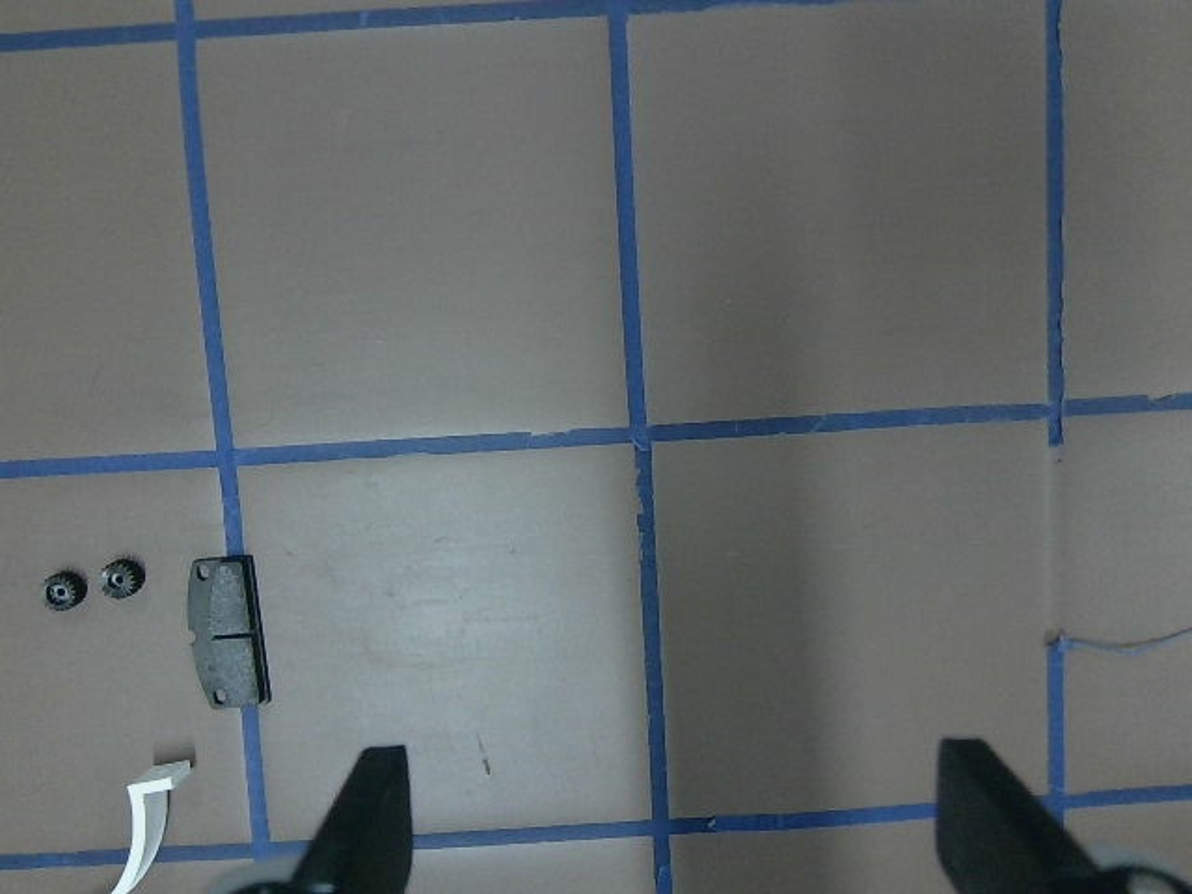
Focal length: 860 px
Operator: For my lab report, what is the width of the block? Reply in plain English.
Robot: Close to 4.1cm.
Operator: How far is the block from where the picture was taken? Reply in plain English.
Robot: It's about 49.8cm away.
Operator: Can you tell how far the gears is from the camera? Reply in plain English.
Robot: Roughly 49.9cm from the viewpoint.
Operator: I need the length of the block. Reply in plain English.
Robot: It measures roughly 9.0cm.
